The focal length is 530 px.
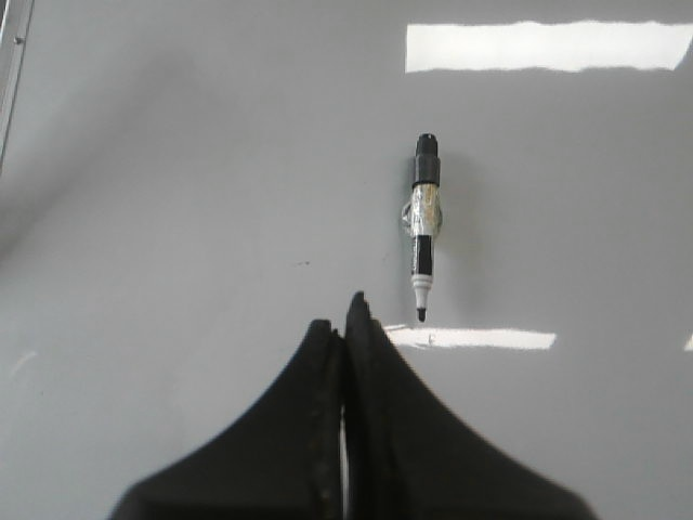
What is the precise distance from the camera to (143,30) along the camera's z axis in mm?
427

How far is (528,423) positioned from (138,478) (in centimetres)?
26.1

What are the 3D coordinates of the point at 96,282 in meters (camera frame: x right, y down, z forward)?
(-0.177, 0.033, 0.378)

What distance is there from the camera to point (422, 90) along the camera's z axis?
425 millimetres

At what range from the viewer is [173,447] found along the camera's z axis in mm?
354

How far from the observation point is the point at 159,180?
39.8 cm

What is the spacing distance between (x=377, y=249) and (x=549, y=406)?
0.524 feet

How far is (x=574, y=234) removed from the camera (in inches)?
15.67

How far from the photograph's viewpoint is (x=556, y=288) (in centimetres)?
38.7

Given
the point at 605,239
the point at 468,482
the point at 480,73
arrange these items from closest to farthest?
the point at 468,482 → the point at 605,239 → the point at 480,73

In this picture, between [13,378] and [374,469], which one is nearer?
[374,469]

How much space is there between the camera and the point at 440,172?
408 millimetres

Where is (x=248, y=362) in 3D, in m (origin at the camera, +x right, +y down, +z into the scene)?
(-0.069, 0.088, 0.369)

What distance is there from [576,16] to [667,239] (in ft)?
0.644

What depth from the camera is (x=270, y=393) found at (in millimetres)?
87

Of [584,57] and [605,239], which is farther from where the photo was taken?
[584,57]

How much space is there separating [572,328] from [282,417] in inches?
13.72

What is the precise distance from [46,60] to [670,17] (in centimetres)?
50.9

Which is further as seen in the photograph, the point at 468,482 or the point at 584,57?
the point at 584,57

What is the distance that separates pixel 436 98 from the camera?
42.3 cm

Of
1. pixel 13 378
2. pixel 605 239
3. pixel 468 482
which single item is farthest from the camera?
pixel 605 239

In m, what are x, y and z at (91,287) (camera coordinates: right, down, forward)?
(-0.180, 0.036, 0.377)

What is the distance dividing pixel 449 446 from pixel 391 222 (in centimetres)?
32.7
